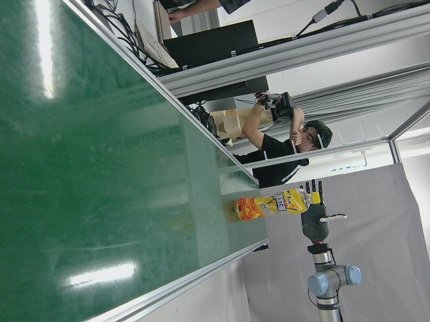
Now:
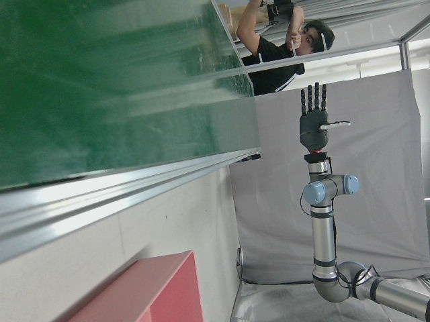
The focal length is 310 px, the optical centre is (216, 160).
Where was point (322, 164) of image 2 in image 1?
[325, 254]
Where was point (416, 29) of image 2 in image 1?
[398, 131]
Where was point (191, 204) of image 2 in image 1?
[201, 297]
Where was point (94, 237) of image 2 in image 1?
out of view
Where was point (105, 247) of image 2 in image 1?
out of view
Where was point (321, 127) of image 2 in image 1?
[321, 220]
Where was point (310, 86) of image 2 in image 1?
[307, 183]
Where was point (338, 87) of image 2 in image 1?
[337, 180]
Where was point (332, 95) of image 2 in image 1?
[333, 187]
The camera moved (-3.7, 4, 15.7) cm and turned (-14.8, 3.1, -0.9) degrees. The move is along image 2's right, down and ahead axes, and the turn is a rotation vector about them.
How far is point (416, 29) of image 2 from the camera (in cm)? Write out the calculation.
Match in image 1: (398, 131)
Lens distortion: small
Without the rotation = (398, 131) rotated by (14.8, -3.1, 0.9) degrees = (387, 51)
Shift in x = 387 − 416 = -29 px
Pixels from centre = 387 − 216 = 171 px
Depth = (focal length × move right − pixels from centre × move ahead) / shift = (310 × (-3.7) − 171 × 15.7) / (-29) = (-1147 − 2684.7) / (-29) = -3831.7 / (-29) = 132.1 cm
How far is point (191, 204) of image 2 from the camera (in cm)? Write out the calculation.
Match in image 1: (201, 297)
Lens distortion: small
Without the rotation = (201, 297) rotated by (14.8, -3.1, 0.9) degrees = (184, 209)
Shift in x = 184 − 191 = -7 px, too small to triangulate
Depth by eye ≈ 94.7 cm
